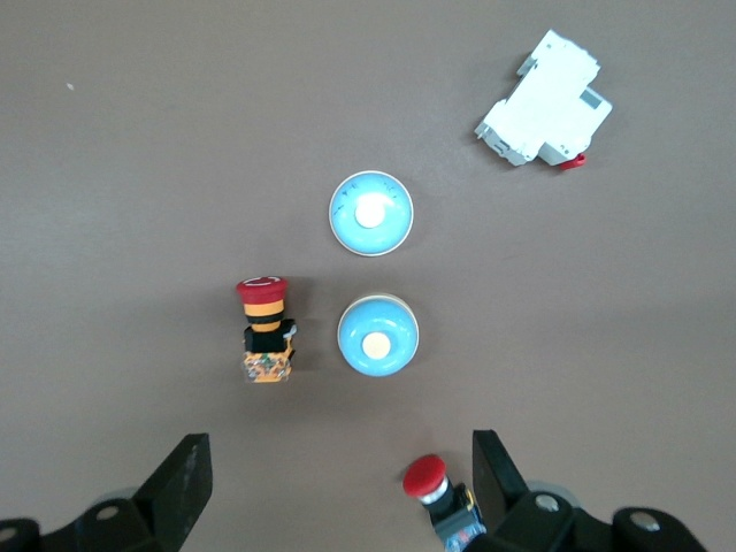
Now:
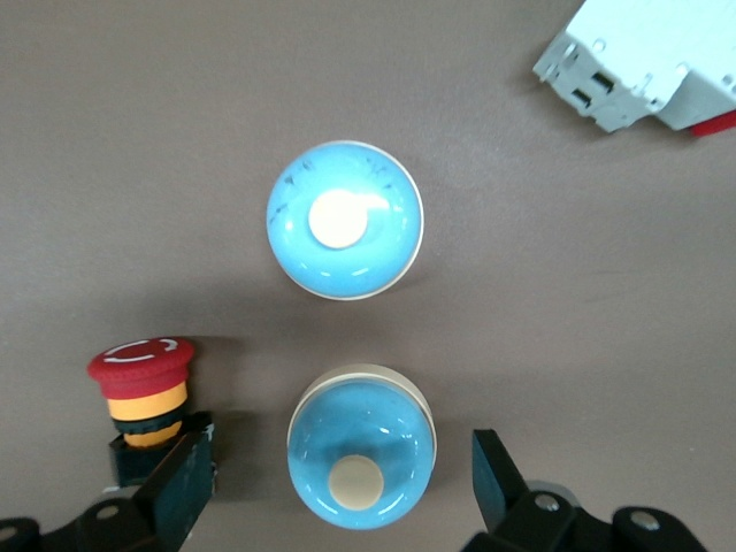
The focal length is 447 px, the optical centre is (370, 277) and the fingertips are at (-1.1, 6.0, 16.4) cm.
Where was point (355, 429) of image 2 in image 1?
[376, 321]
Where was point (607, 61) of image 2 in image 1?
[504, 136]
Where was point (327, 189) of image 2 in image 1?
[364, 198]
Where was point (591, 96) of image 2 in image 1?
[502, 148]
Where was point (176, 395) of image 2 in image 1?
[279, 305]
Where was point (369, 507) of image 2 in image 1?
[384, 357]
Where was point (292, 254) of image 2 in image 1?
[344, 231]
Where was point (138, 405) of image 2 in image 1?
[260, 308]
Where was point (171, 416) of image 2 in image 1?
[276, 316]
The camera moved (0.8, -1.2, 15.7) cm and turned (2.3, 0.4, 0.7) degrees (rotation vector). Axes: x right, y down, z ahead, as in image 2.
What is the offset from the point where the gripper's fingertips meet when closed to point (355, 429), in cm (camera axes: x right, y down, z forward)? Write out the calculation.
In image 1: (376, 321)
Lens distortion: small
Without the rotation = (376, 321) rotated by (-2.3, -0.4, -0.7) degrees = (374, 339)
Disparity in y = 339 − 429 = -90 px
Pixels from centre = 339 − 277 = 62 px
Depth = (focal length × move down − pixels from centre × move ahead) ÷ disparity = (447 × (-1.2) − 62 × 15.7) ÷ (-90) = (-536.4 − 973.4) ÷ (-90) = -1509.8 ÷ (-90) = 16.8 cm
Right of the camera = (x − centre x) × depth ÷ focal length = (355 − 370) × 16.8 ÷ 447 = -0.6 cm
Down from the camera = (y − centre y) × depth ÷ focal length = (429 − 277) × 16.8 ÷ 447 = 5.7 cm
Offset = (right, down, depth) − fingertips = (-0.6, 5.7, 16.8) − (-1.1, 6.0, 16.4) = (0.5, -0.3, 0.4) cm
Between the fingers? yes
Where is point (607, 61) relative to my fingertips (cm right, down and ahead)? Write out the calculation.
In image 1: (504, 136)
Lens distortion: small
Without the rotation = (504, 136) rotated by (-2.3, -0.4, -0.7) degrees = (497, 154)
Disparity in x = 497 − 607 = -110 px
Pixels from centre = 497 − 370 = 127 px
Depth = (focal length × move right − pixels from centre × move ahead) ÷ disparity = (447 × 0.8 − 127 × 15.7) ÷ (-110) = (357.6 − 1993.9) ÷ (-110) = -1636.3 ÷ (-110) = 14.9 cm
Right of the camera ≈ 8.1 cm
Down from the camera ≈ -7.3 cm
Offset = (right, down, depth) − fingertips = (8.1, -7.3, 14.9) − (-1.1, 6.0, 16.4) = (9.2, -13.3, -1.5) cm
Between the fingers? no
